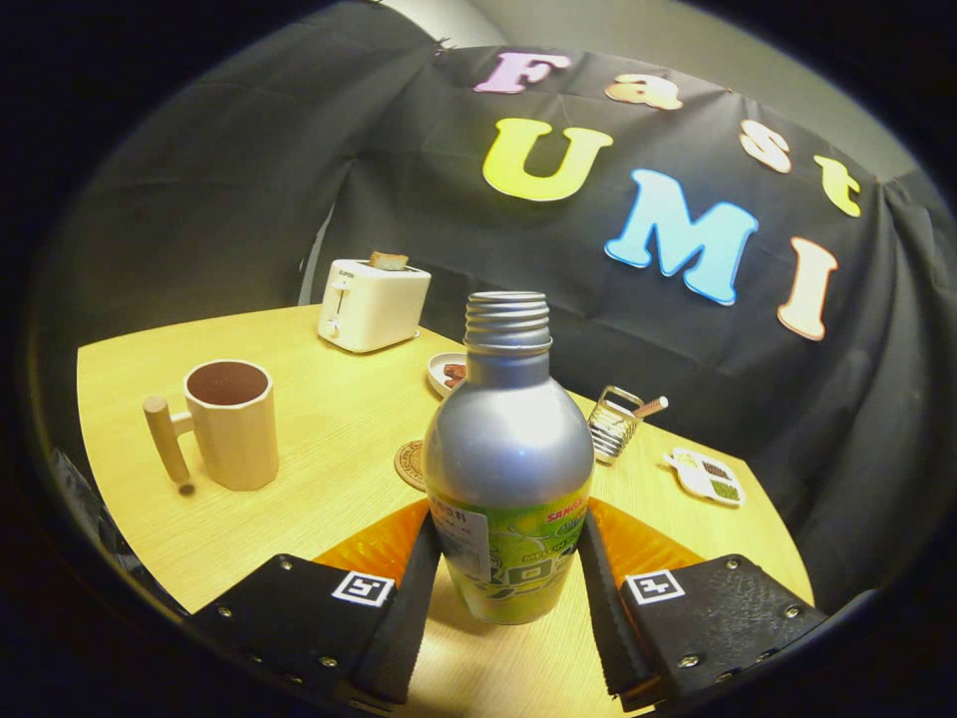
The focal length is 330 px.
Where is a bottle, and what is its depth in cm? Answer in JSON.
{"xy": [507, 450], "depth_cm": 9.2}
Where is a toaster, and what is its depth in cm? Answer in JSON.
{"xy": [375, 297], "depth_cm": 52.4}
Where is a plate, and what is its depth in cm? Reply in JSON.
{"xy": [455, 357], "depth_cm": 62.2}
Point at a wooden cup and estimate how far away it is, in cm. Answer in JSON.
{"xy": [233, 427], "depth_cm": 18.9}
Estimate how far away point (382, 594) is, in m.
0.06
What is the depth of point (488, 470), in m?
0.09
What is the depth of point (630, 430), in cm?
42.9
